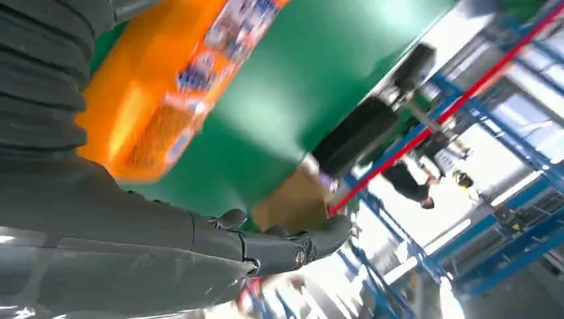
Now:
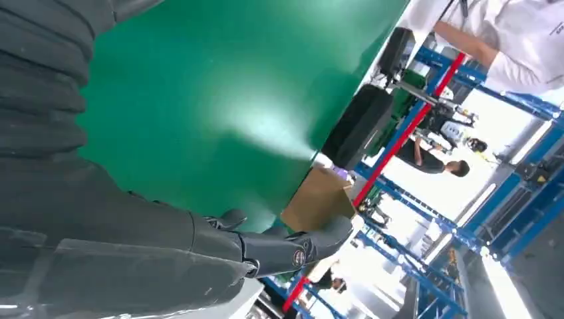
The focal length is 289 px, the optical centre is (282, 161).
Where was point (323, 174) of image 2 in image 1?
[306, 179]
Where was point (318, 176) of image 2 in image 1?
[300, 180]
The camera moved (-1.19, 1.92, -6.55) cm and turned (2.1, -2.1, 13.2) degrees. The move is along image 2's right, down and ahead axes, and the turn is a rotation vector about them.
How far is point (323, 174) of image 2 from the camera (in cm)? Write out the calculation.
In image 1: (306, 179)
Lens distortion: small
With the camera's turn undone = (306, 179) rotated by (-2.1, 2.1, -13.2) degrees = (321, 182)
Shift in y = 182 - 174 = 8 px, too small to triangulate
Depth by eye ≈ 95.4 cm
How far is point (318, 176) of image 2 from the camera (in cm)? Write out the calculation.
In image 1: (300, 180)
Lens distortion: small
With the camera's turn undone = (300, 180) rotated by (-2.1, 2.1, -13.2) degrees = (316, 185)
Shift in y = 185 - 176 = 9 px, too small to triangulate
Depth by eye ≈ 95.1 cm
